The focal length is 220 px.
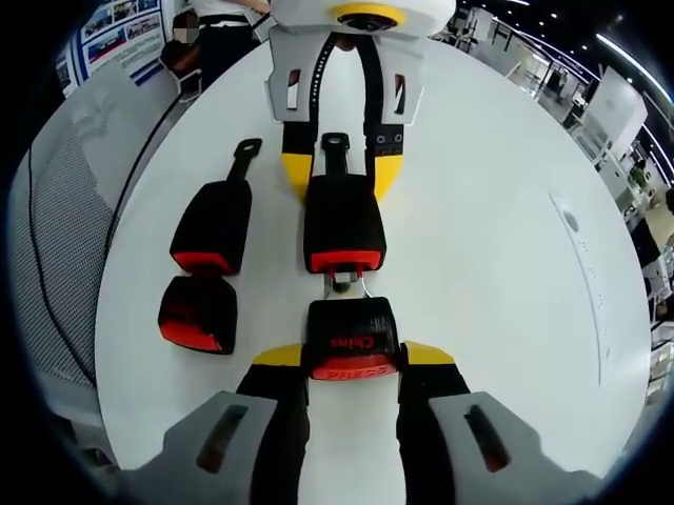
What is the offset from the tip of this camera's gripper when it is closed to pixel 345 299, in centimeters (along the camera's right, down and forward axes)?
(-0.3, -3.3, 0.8)

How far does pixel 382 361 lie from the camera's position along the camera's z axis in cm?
11.0

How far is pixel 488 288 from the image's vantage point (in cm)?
15.8

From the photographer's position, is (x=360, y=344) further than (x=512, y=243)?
No

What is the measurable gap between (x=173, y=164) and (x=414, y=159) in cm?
29.4

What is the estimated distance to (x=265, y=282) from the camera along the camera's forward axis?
14.9 centimetres

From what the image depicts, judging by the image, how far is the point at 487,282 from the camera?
16.1 cm

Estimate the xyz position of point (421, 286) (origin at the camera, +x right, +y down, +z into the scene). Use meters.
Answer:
(0.057, 0.026, 0.156)

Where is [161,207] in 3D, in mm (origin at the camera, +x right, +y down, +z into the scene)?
(-192, -46, 174)

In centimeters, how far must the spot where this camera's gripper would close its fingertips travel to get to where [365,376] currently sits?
1.8

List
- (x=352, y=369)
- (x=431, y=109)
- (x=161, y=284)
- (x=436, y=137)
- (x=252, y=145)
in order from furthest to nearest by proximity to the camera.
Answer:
(x=431, y=109) → (x=436, y=137) → (x=252, y=145) → (x=161, y=284) → (x=352, y=369)

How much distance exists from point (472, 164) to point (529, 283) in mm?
158

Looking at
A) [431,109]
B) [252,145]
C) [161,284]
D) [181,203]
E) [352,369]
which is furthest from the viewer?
[431,109]

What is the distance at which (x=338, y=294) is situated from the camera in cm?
14.7

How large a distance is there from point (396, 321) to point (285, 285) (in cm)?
7.9

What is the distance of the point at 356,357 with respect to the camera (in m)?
0.110

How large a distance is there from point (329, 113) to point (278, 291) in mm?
242

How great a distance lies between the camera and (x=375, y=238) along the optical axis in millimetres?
135

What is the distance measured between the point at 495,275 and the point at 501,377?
3.52 inches

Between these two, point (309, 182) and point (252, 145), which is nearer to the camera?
point (309, 182)

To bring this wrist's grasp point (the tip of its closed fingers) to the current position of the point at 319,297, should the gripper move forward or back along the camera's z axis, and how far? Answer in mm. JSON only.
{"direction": "forward", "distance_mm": 22}

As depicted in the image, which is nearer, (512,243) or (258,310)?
(258,310)

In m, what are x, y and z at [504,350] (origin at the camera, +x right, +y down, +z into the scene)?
(0.130, 0.080, 0.133)

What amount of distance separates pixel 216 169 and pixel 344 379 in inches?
8.98

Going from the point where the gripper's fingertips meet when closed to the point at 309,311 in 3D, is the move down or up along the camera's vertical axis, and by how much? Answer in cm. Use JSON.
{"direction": "up", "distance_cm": 2.6}

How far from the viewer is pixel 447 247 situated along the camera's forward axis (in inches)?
6.81

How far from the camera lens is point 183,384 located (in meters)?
0.107
